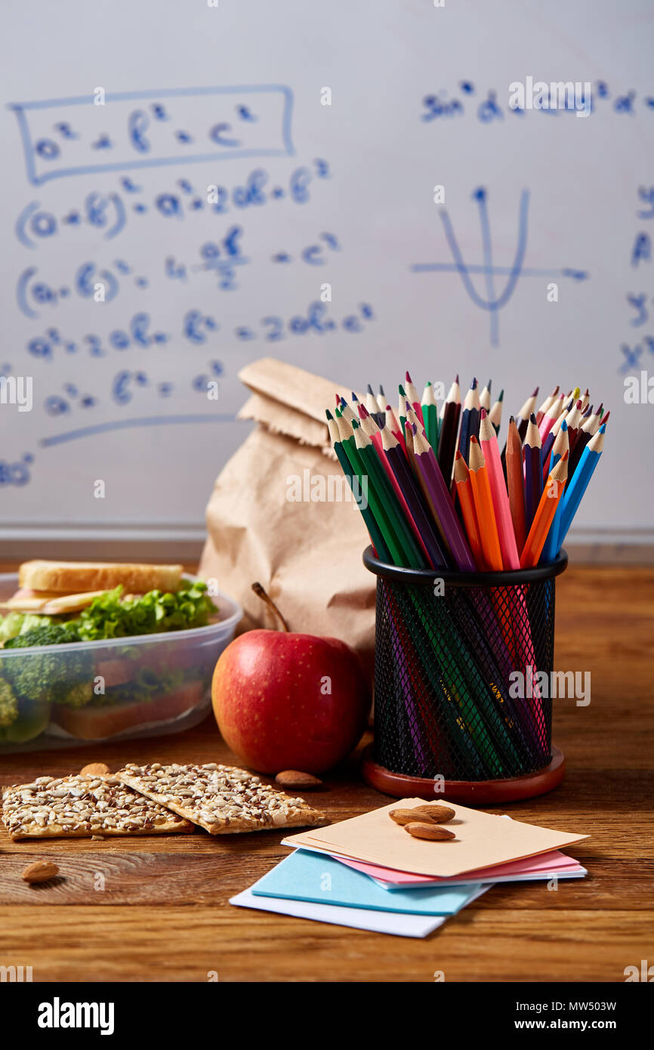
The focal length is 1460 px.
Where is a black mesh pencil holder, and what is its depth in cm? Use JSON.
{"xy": [464, 684], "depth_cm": 65.3}
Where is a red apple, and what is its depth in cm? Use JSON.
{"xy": [288, 700], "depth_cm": 68.7}
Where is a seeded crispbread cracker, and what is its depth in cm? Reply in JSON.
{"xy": [220, 798], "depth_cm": 64.9}
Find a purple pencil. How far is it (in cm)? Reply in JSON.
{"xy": [412, 498], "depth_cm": 64.7}
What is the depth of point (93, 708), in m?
0.743
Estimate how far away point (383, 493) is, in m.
0.654
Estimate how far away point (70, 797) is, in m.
0.660
